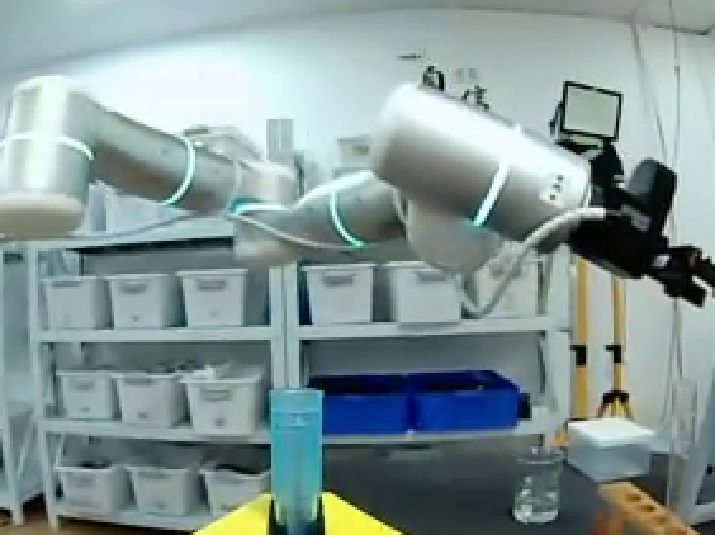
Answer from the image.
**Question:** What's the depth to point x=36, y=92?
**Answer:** 51 centimetres

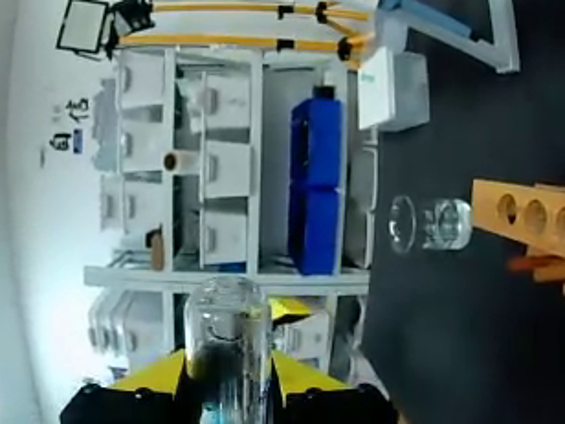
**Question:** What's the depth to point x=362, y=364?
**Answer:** 206 centimetres

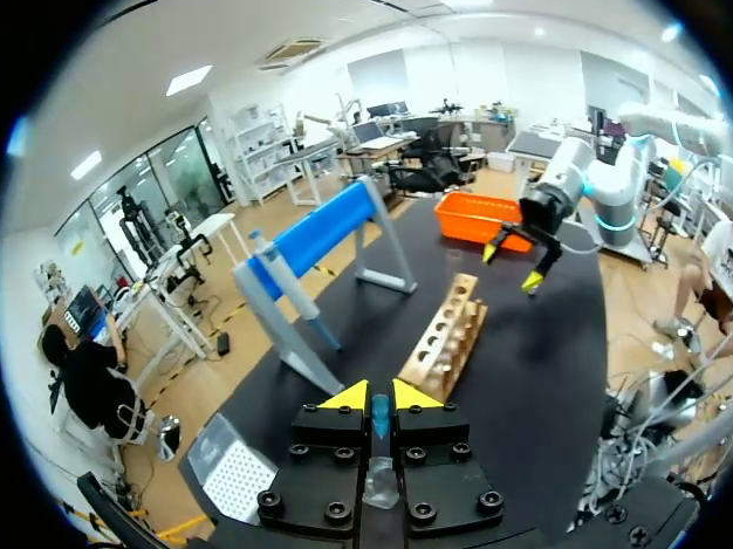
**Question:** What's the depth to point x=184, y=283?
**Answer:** 263 centimetres

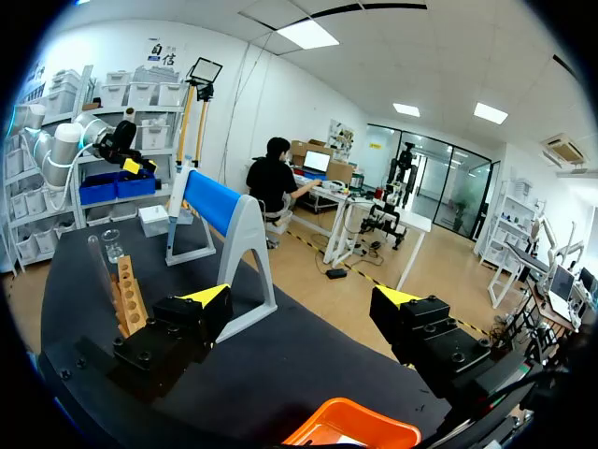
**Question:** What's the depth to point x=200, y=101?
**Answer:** 187 centimetres

